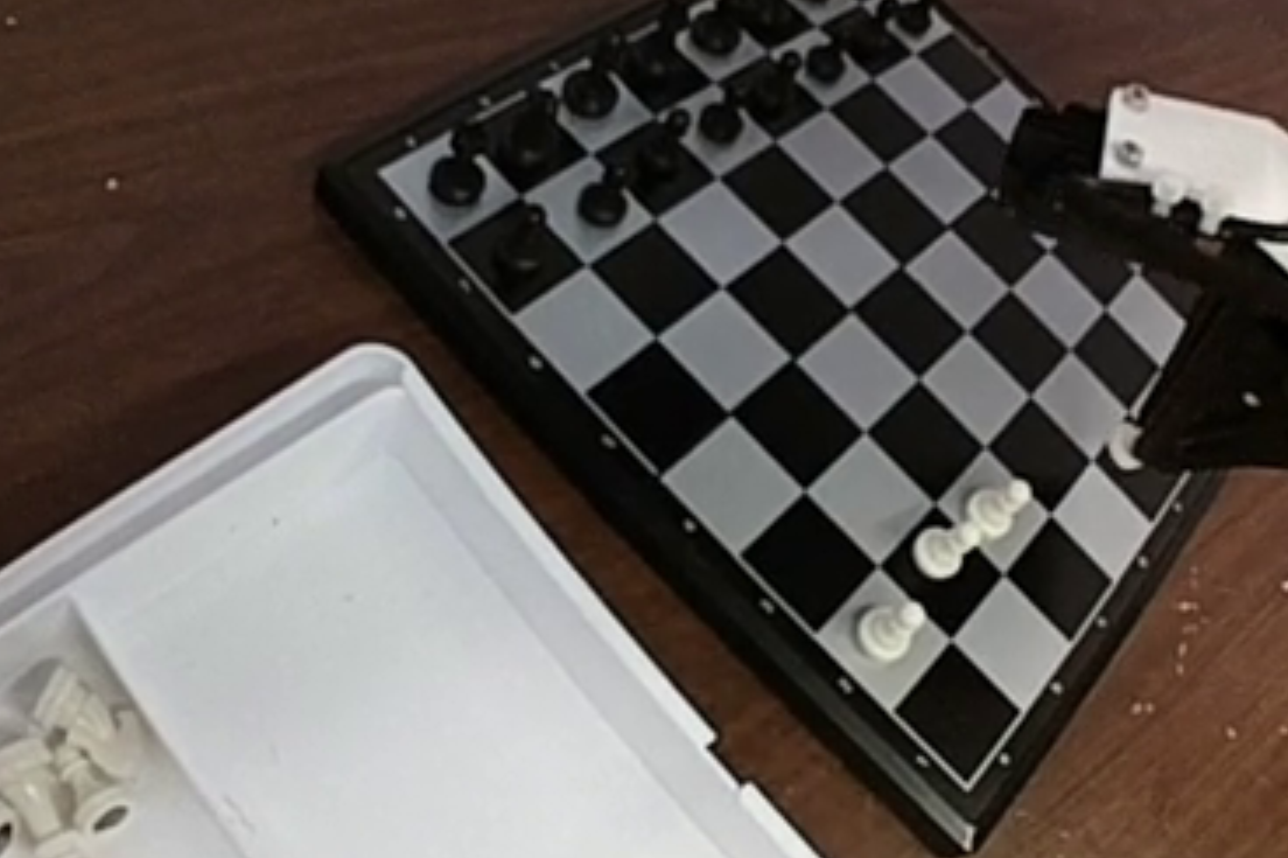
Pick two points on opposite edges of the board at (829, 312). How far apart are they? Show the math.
Physical size: about 27.8 cm
Edges: (578, 36), (1122, 634)
Size in the image = sqrt((1122 - 578)^2 + (634 - 36)^2) = 808 px
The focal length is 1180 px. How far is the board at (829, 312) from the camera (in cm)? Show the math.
Distance = focal length * physical size / size in the image = 1180 * 27.8 / 808 = 40.6 cm
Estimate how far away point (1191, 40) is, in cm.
60.6
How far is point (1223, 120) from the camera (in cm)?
29.3
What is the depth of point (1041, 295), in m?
0.43
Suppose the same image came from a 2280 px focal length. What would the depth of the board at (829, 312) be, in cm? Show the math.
Distance = focal length * physical size / size in the image = 2280 * 27.8 / 808 = 78.4 cm
